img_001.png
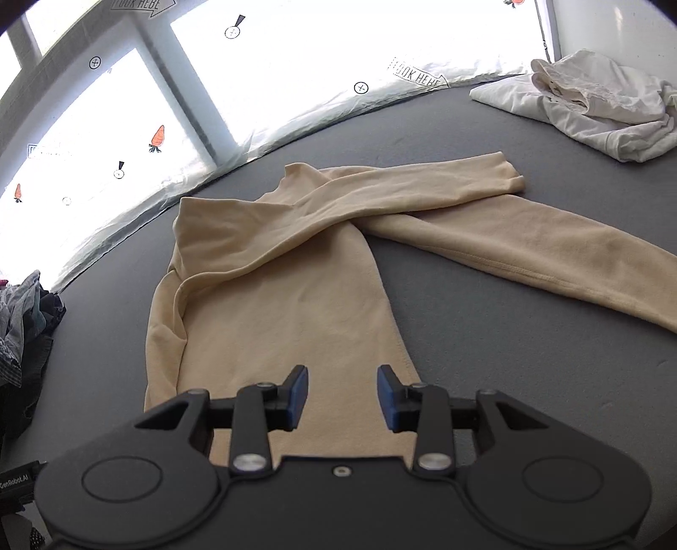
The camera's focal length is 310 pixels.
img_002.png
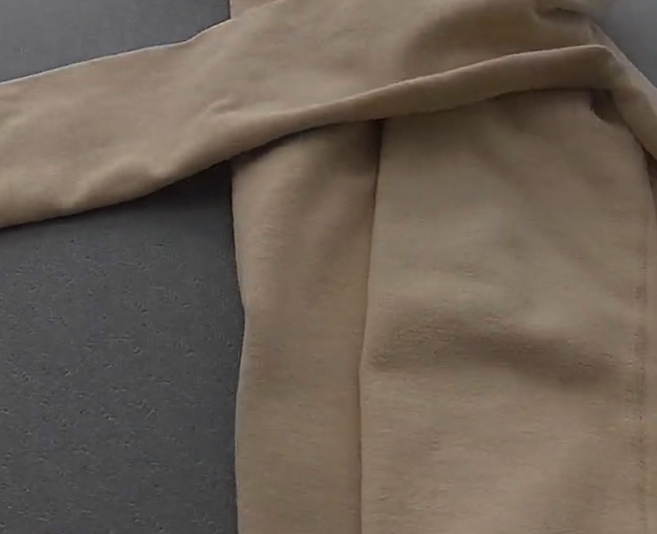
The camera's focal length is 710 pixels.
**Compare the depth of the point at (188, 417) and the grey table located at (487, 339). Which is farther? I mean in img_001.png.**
The grey table located at (487, 339).

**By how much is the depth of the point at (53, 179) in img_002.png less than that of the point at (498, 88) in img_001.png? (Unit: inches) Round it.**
6 in.

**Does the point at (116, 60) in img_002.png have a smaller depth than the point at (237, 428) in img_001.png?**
No.

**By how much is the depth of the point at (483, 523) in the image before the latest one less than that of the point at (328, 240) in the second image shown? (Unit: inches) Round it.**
8 in.

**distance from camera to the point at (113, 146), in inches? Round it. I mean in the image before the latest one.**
About 20 in.

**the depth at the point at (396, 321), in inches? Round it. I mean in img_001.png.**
About 10 in.

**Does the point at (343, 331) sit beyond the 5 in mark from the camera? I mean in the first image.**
Yes.

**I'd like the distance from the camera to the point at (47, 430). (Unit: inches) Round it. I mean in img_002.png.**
About 8 in.

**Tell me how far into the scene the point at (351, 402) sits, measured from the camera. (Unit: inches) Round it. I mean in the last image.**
About 8 in.

